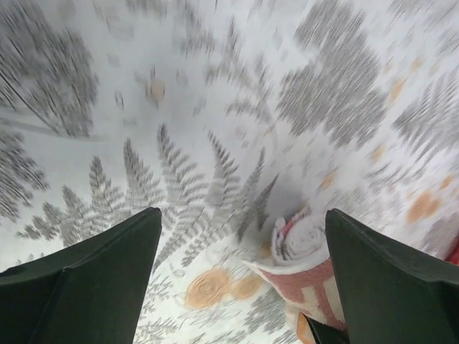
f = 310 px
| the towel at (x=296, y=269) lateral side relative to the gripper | right |
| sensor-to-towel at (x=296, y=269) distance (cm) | 19.3 |
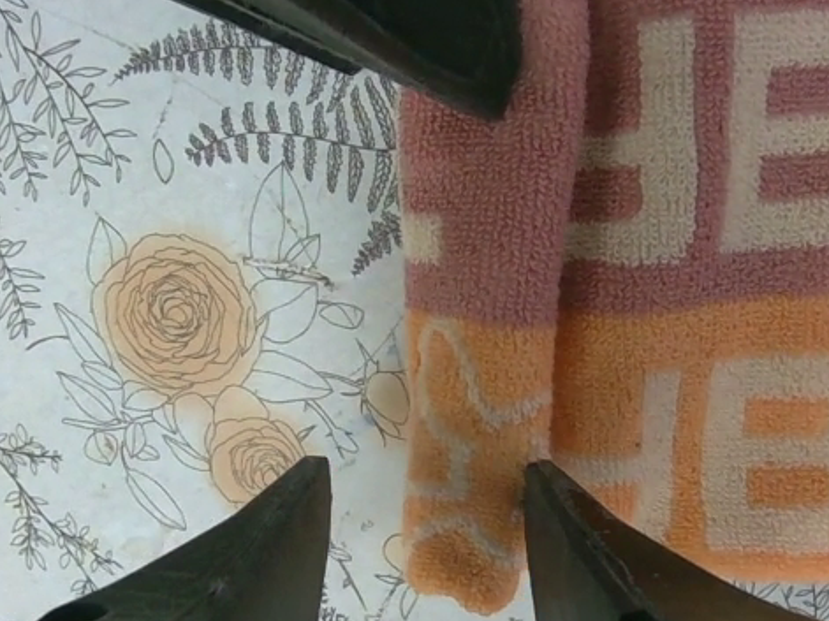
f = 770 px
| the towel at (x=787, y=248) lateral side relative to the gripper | right |
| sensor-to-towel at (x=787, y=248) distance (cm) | 14.5 |
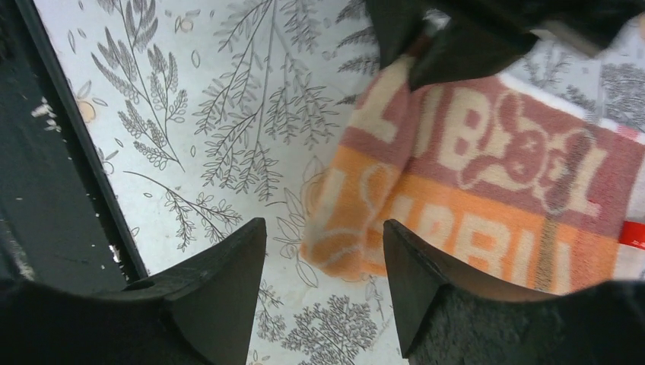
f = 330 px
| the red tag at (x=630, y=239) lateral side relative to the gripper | right |
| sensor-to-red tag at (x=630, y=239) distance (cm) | 20.5 |
